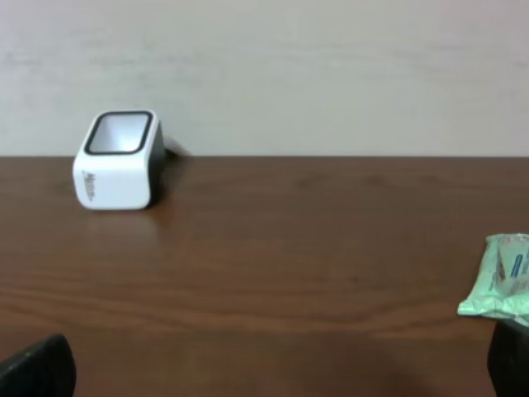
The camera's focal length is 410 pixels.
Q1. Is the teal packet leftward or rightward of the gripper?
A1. right

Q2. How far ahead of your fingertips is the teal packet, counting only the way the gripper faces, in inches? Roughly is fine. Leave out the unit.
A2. 8

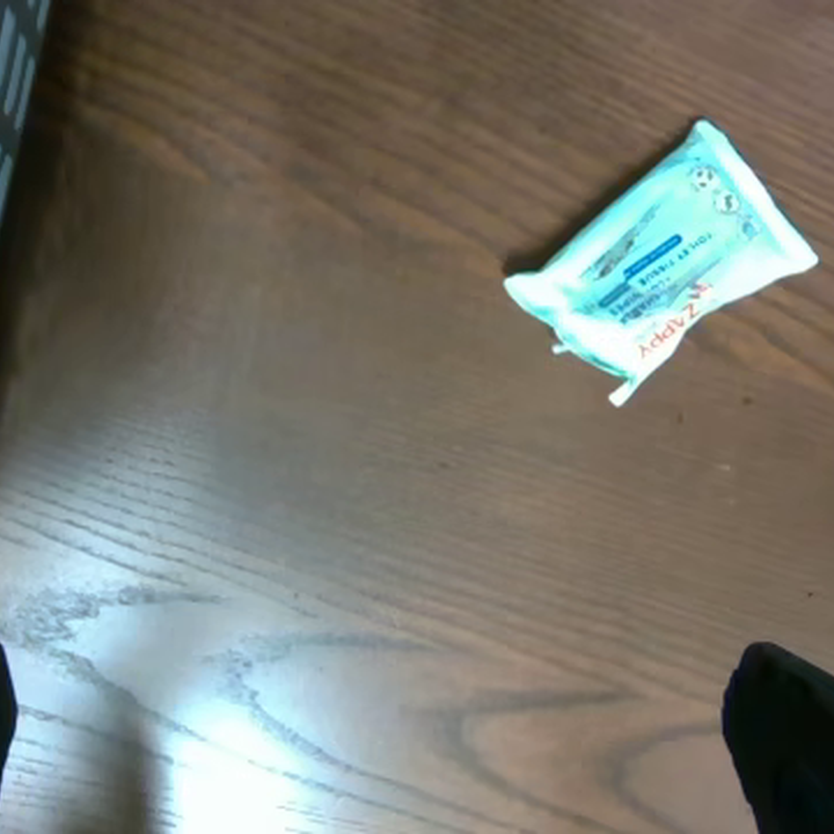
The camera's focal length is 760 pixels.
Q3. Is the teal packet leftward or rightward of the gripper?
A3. right

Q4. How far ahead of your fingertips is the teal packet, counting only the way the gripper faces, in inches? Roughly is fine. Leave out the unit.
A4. 11

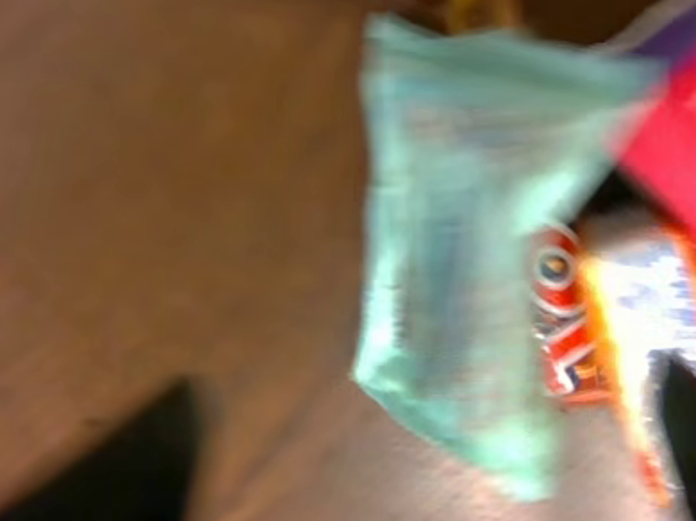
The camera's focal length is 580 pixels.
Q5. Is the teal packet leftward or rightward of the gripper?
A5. right

